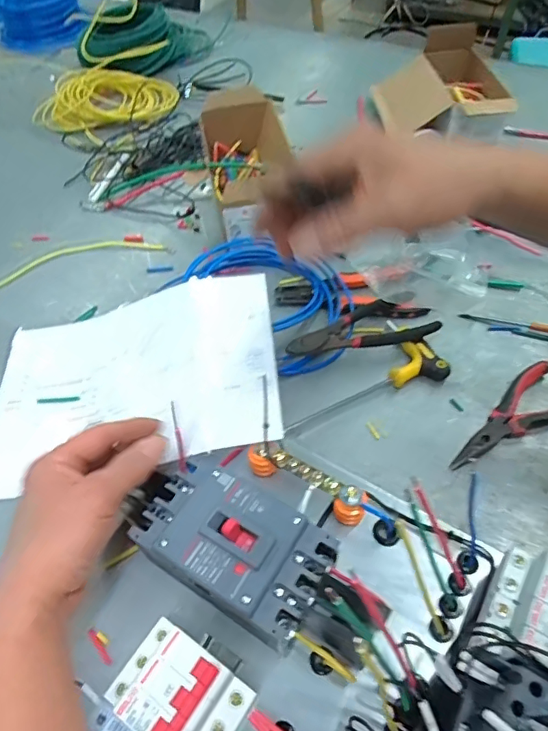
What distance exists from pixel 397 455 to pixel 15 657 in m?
0.325

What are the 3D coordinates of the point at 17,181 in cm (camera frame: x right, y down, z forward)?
(-39.3, -28.3, 77.8)

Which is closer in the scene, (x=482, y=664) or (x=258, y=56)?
(x=482, y=664)

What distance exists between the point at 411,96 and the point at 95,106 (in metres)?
0.508

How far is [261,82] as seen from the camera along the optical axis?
1.025 meters

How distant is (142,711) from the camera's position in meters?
0.283

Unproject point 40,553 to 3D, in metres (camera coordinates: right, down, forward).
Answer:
(-0.133, 0.107, 0.288)

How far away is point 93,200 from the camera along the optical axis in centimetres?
72.0

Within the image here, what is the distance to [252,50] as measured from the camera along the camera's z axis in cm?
102.7

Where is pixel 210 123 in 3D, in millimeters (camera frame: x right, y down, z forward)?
(-88, -337, 707)

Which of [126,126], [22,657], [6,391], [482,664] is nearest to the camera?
[22,657]

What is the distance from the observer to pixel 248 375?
460 millimetres

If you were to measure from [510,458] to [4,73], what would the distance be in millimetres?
1132

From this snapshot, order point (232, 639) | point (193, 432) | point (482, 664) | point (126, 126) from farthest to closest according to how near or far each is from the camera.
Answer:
point (126, 126) > point (193, 432) > point (232, 639) > point (482, 664)

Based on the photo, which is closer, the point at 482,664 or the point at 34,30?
the point at 482,664

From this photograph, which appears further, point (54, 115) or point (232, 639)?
point (54, 115)

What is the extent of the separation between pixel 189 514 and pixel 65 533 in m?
0.085

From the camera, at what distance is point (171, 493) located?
37.9cm

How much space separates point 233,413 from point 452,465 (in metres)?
0.201

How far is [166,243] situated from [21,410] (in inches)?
11.11

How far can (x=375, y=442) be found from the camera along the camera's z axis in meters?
0.470

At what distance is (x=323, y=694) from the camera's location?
343mm

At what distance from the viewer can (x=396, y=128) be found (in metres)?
0.801
